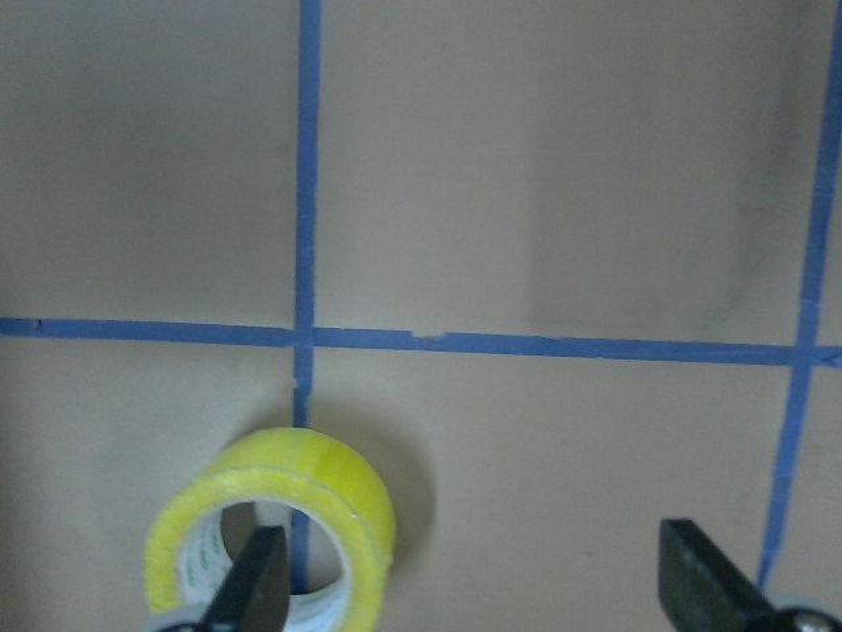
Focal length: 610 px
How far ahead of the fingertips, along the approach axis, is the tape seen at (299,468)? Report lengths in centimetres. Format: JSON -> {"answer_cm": 11.2}
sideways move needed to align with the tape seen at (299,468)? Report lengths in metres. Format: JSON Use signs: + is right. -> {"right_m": -0.069}
